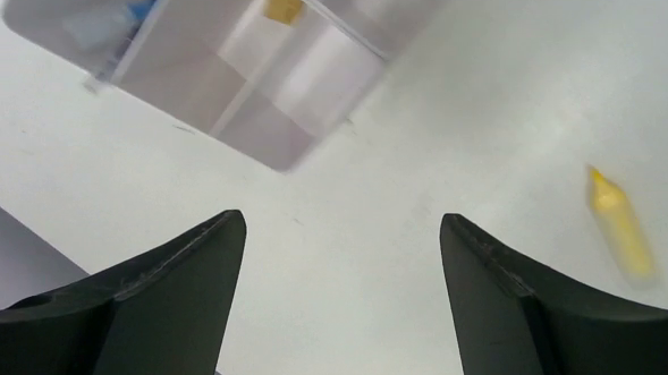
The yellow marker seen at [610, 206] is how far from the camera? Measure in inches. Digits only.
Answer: 12.3
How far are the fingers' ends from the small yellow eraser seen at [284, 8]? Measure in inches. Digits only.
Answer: 7.9
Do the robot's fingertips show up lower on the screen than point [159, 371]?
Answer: no
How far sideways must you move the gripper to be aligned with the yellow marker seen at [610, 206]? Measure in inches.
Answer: right 7.2
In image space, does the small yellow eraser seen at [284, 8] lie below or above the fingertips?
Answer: above
